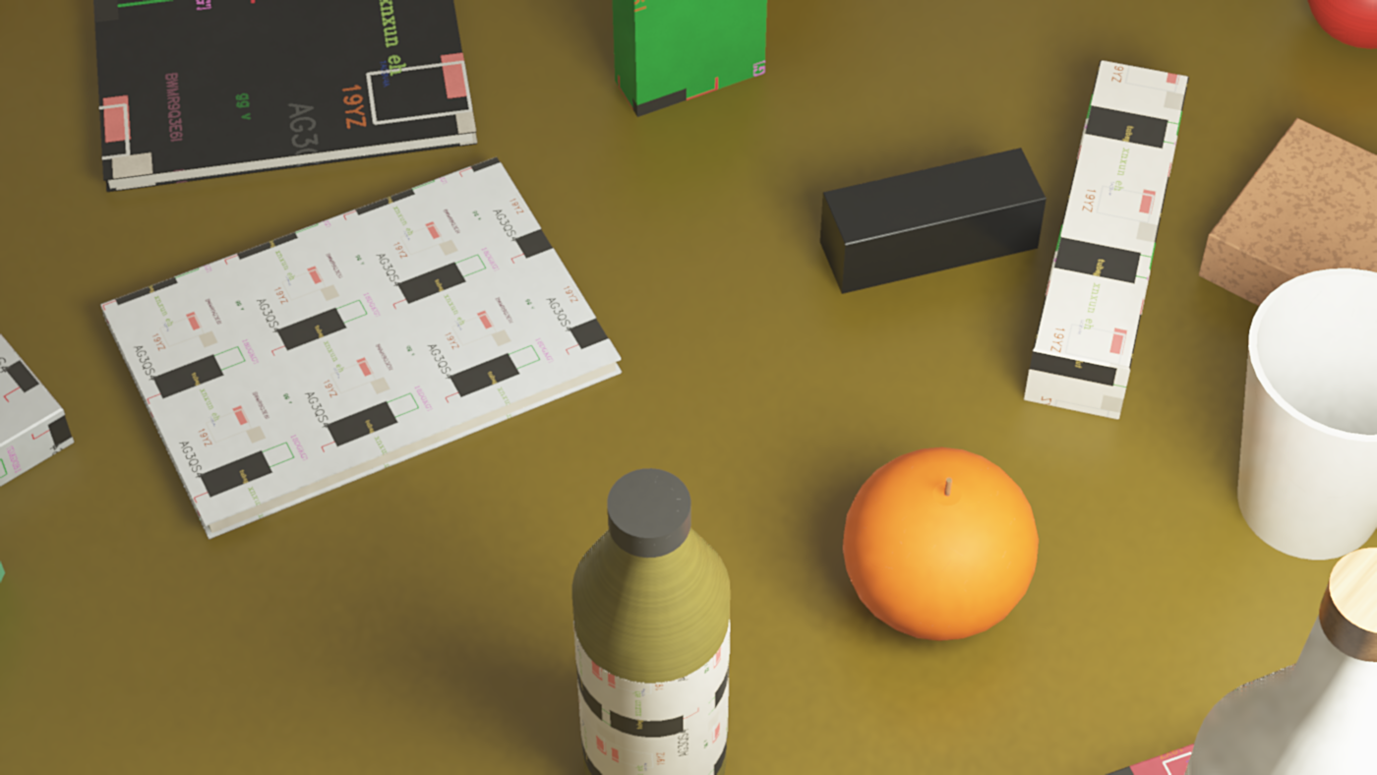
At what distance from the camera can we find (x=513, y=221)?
124.4cm

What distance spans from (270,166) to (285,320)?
10.5cm

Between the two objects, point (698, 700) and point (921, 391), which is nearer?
point (698, 700)

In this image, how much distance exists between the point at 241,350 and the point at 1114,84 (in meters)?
0.43

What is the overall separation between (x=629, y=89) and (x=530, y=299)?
13.9 cm

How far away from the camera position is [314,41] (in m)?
1.32

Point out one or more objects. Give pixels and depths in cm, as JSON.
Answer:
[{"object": "cup", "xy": [1334, 386], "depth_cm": 114.7}, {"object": "block", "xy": [931, 220], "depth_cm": 121.0}]

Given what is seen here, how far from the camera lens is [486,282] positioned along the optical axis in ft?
4.01

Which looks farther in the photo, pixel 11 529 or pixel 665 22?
pixel 665 22

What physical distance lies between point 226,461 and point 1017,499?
1.152 feet

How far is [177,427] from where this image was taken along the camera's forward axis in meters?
1.17

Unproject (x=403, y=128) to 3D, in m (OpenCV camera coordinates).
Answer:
(-0.140, -0.127, 1.282)

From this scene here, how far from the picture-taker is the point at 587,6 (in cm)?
134.4

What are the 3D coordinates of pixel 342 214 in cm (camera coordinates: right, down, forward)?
(-16.5, -8.3, 124.7)

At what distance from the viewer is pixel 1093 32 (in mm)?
1333

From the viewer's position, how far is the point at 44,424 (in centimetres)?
115.8

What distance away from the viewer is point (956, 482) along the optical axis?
3.533 ft
